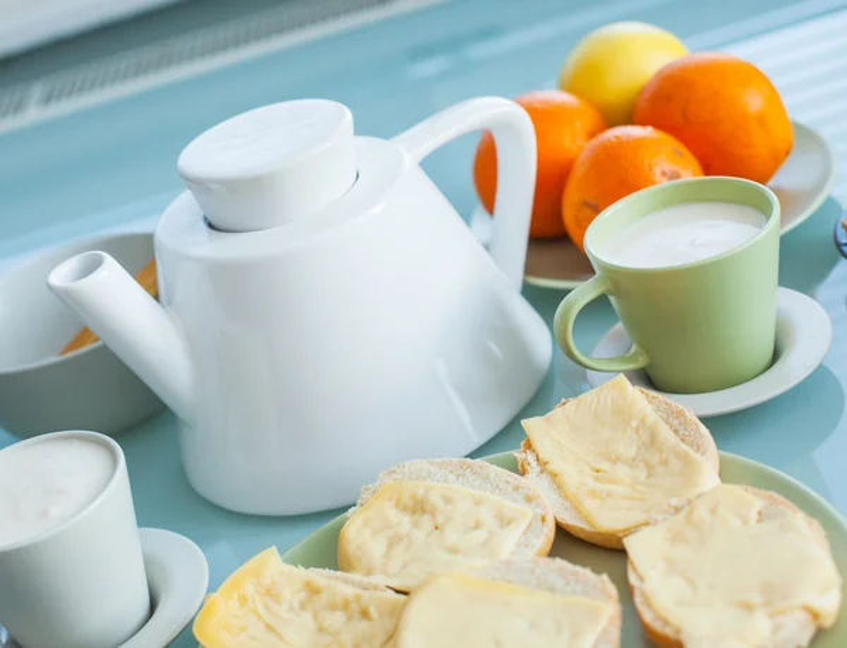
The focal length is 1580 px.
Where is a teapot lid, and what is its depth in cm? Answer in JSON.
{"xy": [271, 164], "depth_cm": 68.5}
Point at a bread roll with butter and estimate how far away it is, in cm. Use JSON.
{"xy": [442, 521], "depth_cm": 65.7}
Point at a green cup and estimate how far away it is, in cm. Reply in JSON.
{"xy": [686, 298], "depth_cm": 69.2}
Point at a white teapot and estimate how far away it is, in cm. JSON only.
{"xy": [323, 305], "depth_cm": 69.2}
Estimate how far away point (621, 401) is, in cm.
68.7
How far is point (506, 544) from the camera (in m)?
0.640
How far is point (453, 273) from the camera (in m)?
0.732
